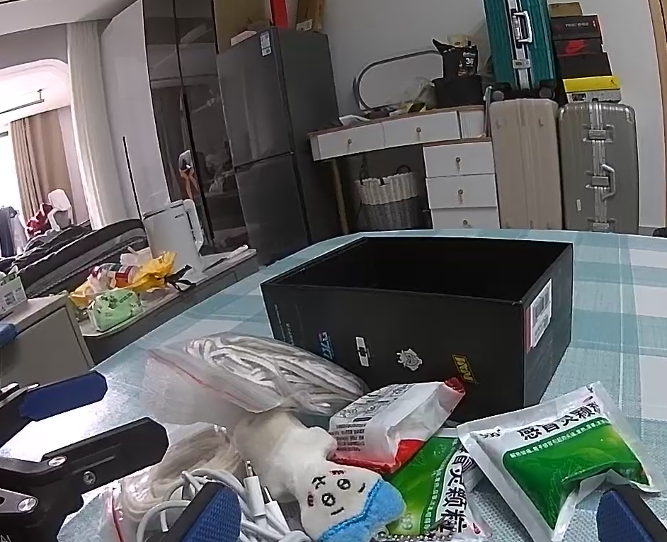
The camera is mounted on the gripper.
What's the 3D distance the spot at pixel x=65, y=283 to the spot at pixel x=141, y=213? roughly 2.0 meters
What's the 3D distance the spot at pixel x=442, y=45 to the spot at pixel x=265, y=286? roughly 2.0 meters
What's the 3D distance the spot at pixel x=217, y=178 to the spot at pixel x=571, y=81? roughly 2.3 meters
Tell me the distance from the viewpoint to the spot at pixel x=217, y=178. 3.0 meters.
How far into the scene is the spot at pixel x=442, y=45, counting from the camera? It's 1.9 meters away.
hey which is further back, the spot at pixel x=571, y=81 or the spot at pixel x=141, y=213 The spot at pixel x=141, y=213 is farther.
Quick one: depth of the spot at pixel x=65, y=283? 1.7 meters from the camera.
Compared with the spot at pixel x=265, y=286, is the spot at pixel x=538, y=470 closer to the camera? Yes
